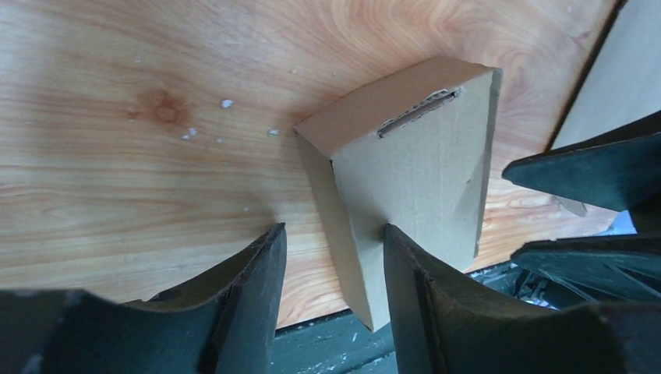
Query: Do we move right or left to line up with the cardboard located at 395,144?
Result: right
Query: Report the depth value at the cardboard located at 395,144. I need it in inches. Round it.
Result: 5 inches
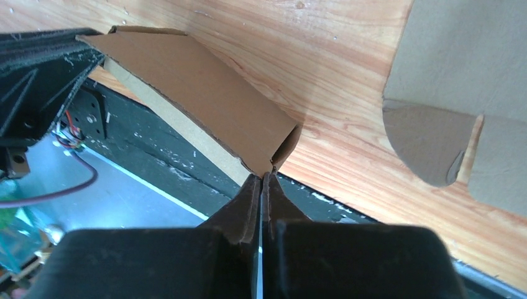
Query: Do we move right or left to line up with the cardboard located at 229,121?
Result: left
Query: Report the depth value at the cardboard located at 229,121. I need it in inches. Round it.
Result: 6 inches
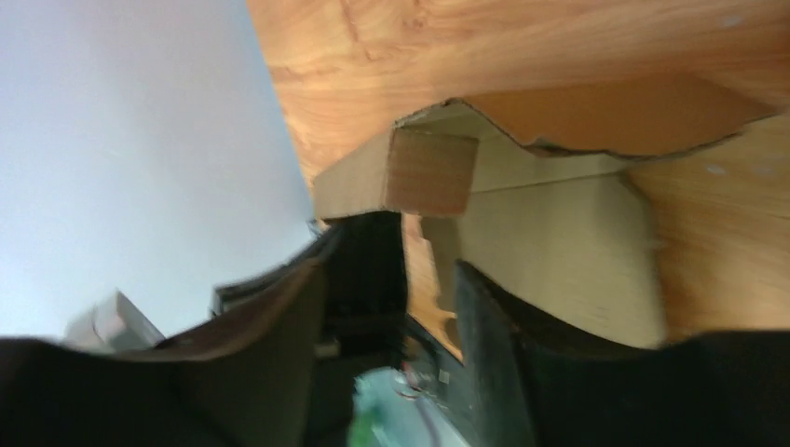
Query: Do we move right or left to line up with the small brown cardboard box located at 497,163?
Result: right
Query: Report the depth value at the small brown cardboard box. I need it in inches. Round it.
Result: 8 inches
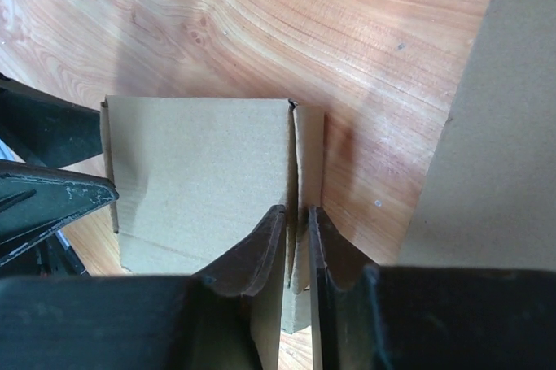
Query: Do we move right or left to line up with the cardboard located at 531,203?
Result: right
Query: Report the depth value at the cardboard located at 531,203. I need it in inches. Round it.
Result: 5 inches
